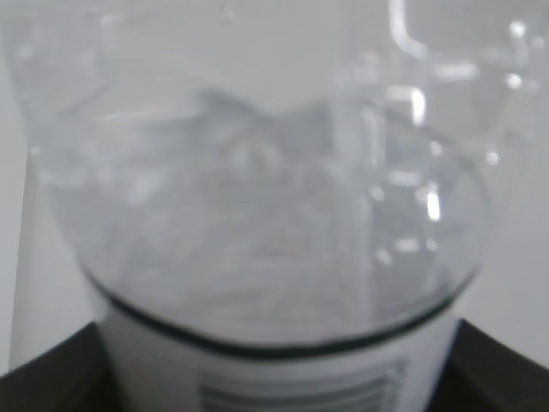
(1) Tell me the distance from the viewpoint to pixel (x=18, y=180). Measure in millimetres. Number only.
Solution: 447
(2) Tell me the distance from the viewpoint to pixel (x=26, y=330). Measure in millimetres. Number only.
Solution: 386
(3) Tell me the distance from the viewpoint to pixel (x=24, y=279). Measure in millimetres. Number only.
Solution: 420
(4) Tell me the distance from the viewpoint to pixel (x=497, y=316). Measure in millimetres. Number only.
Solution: 291
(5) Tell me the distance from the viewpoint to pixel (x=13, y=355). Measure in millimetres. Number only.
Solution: 385
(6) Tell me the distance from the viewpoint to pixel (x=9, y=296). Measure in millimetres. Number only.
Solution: 413
